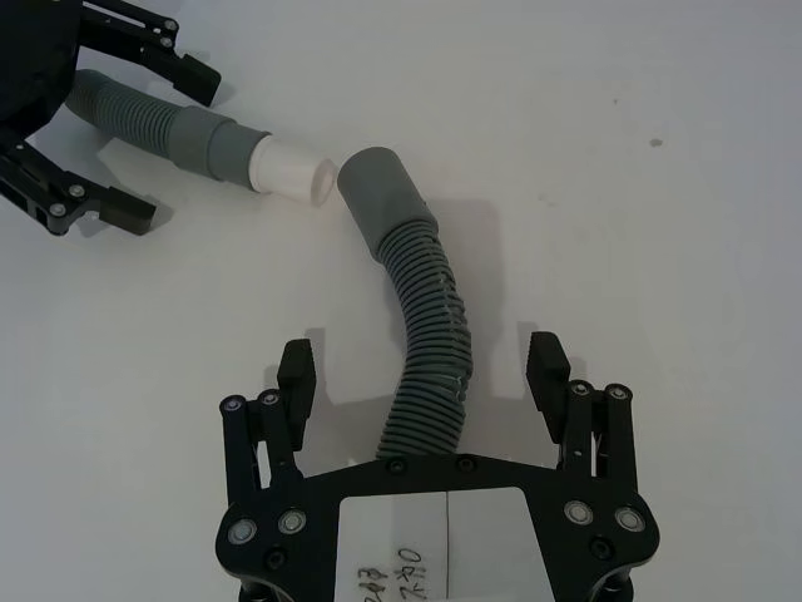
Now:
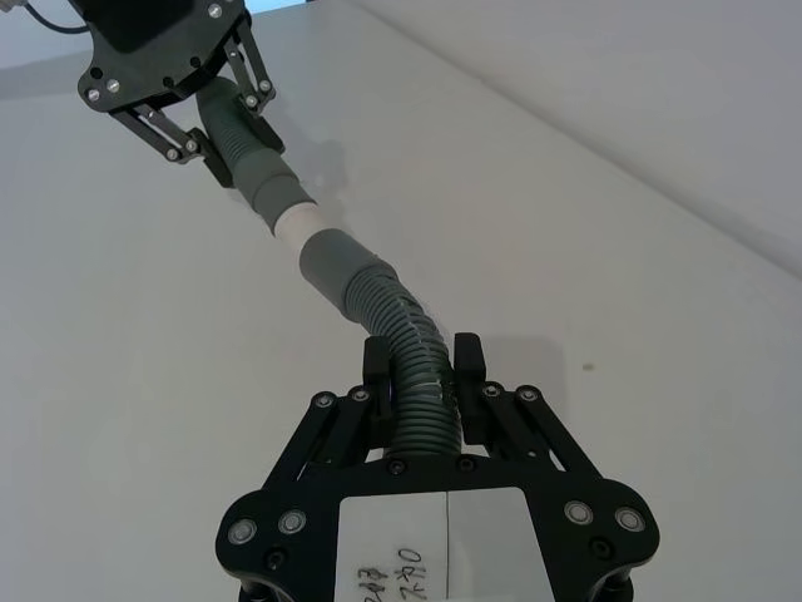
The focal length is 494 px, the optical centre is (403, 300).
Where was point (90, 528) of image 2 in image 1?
[80, 489]
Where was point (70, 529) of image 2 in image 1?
[52, 499]
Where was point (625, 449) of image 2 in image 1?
[741, 209]
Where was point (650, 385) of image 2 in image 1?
[746, 130]
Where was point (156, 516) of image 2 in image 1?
[167, 448]
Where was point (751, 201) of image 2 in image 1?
out of view
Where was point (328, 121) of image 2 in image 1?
out of view
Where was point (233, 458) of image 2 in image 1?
[247, 349]
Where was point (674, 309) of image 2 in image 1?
[746, 36]
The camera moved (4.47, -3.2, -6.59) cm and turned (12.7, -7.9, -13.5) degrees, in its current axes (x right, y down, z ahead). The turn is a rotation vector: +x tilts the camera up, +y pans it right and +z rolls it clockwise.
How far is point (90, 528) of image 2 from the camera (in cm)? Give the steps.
In image 1: (80, 489)
Lens distortion: small
With the camera's turn undone = (80, 489) rotated by (-12.7, 7.9, 13.5) degrees = (98, 526)
Shift in x = 98 - 90 = 8 px, too small to triangulate
Estimated depth ~ 22.7 cm
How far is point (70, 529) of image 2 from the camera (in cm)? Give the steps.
In image 1: (52, 499)
Lens distortion: small
With the camera's turn undone = (52, 499) rotated by (-12.7, 7.9, 13.5) degrees = (70, 528)
Shift in y = 528 - 529 = -1 px, too small to triangulate
Estimated depth ~ 22.8 cm
